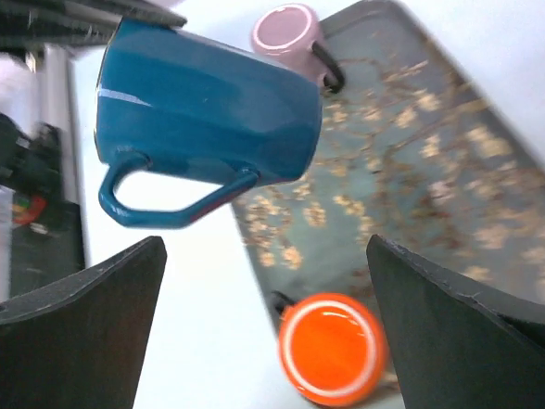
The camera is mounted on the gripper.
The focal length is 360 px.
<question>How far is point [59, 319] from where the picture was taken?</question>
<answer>about 0.074 meters</answer>
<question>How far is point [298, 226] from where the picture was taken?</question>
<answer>about 0.413 meters</answer>
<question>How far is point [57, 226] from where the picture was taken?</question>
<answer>about 0.524 meters</answer>
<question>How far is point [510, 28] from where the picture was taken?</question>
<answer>about 0.433 meters</answer>
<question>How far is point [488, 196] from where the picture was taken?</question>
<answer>about 0.365 meters</answer>
